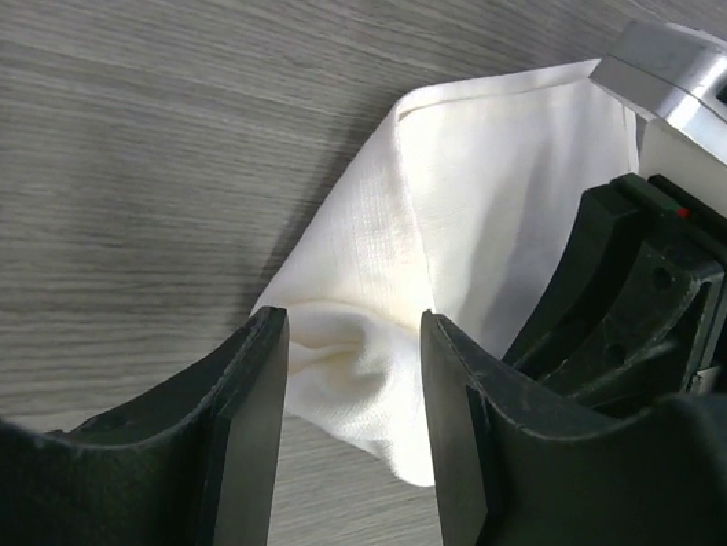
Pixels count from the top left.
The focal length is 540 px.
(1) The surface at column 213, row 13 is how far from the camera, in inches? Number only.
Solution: 6.5
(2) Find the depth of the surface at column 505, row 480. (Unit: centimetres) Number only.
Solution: 6.6
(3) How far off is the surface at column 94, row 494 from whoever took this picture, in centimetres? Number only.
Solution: 4.8
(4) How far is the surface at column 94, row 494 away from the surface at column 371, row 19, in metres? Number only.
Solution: 0.188
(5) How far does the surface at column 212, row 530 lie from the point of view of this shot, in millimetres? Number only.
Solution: 73
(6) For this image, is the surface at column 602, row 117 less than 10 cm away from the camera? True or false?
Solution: False
